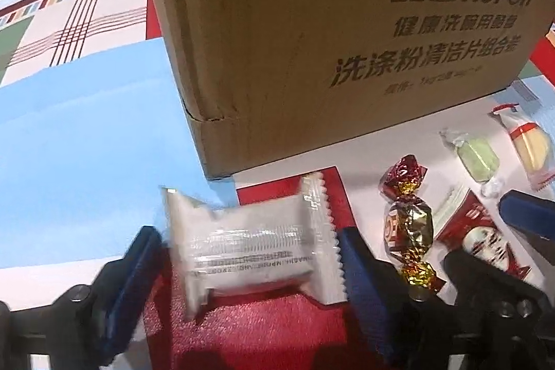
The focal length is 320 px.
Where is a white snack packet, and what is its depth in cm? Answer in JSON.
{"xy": [282, 242], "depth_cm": 10.0}
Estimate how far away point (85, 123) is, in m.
0.166
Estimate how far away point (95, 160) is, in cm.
15.1
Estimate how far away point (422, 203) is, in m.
0.114
